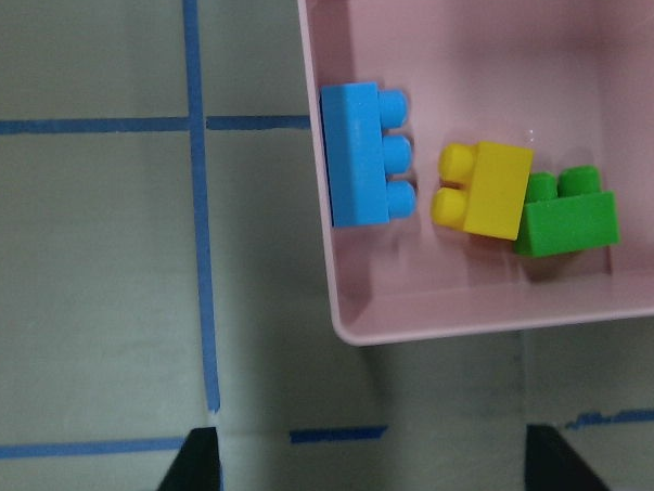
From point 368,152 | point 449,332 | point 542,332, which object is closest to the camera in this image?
point 449,332

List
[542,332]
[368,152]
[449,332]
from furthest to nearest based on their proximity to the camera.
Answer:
[542,332]
[368,152]
[449,332]

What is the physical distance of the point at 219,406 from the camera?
389 mm

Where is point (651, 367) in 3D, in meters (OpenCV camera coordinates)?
(0.257, 0.097, 0.393)

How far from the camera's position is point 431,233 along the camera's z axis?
0.374 metres

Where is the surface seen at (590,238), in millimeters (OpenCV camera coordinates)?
(186, -5, 352)

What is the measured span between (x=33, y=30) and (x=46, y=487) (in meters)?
0.336

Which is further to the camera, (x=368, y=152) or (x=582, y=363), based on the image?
(x=582, y=363)

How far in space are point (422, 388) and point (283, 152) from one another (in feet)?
0.682

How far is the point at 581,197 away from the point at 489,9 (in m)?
0.146

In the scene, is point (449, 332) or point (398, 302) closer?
point (449, 332)

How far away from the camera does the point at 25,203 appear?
36.8 centimetres

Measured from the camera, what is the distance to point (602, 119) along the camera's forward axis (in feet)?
1.190

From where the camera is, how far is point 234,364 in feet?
1.260

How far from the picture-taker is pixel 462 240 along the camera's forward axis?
375mm

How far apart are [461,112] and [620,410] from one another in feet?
0.884

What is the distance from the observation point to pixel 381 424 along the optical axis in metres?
0.394

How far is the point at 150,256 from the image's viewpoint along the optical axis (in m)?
0.372

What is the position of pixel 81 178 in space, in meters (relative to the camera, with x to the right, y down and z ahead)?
(-0.175, -0.048, 0.367)

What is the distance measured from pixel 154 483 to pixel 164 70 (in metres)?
0.310

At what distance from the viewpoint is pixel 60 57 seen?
0.359 m

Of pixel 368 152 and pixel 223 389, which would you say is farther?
pixel 223 389

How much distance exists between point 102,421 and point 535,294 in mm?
333
